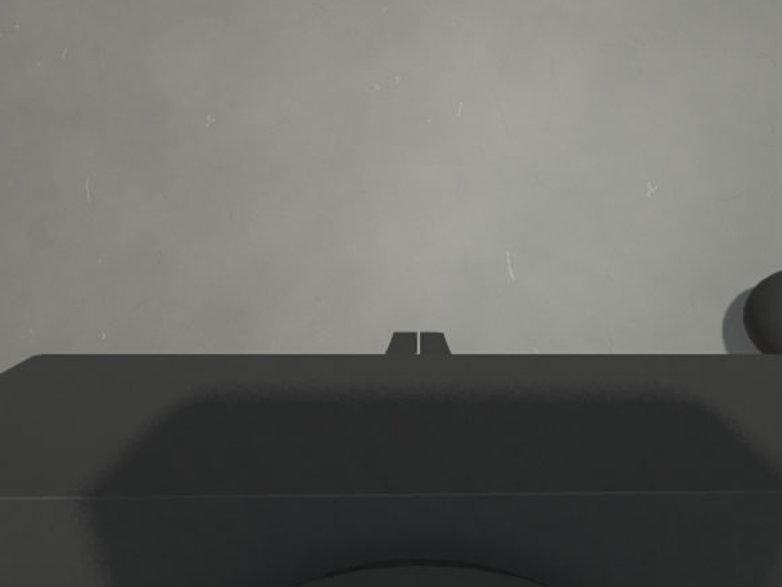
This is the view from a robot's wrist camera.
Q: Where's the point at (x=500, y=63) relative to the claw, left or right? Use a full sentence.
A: From the hand's current position, the point at (x=500, y=63) is to the right.
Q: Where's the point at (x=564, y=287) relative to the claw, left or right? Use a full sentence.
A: From the hand's current position, the point at (x=564, y=287) is to the right.
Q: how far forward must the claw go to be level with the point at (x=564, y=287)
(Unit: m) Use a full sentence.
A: The point at (x=564, y=287) lies ahead of the gripper tips, along the gripper axis, by 0.069 m.
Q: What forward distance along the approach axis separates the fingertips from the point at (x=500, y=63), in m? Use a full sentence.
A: Depth-wise, along the approach, the point at (x=500, y=63) lies in front of the fingers by 0.118 m.
